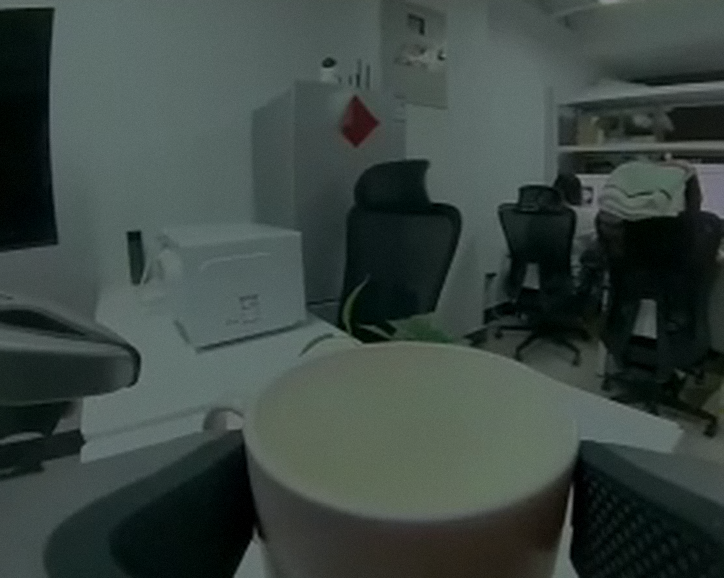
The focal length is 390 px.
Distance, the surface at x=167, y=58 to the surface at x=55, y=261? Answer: My estimate is 3.2ft.
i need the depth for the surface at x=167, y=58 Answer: Somewhere near 4.9ft.
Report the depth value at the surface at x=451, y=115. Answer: Depth: 7.0ft.
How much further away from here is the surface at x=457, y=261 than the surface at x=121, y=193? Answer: 3.1ft more distance.
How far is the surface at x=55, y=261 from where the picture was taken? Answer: Close to 4.7ft.
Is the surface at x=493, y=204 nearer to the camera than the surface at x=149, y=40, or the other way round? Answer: The surface at x=149, y=40 is nearer.
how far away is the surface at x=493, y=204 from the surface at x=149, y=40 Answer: Somewhere around 7.5ft.
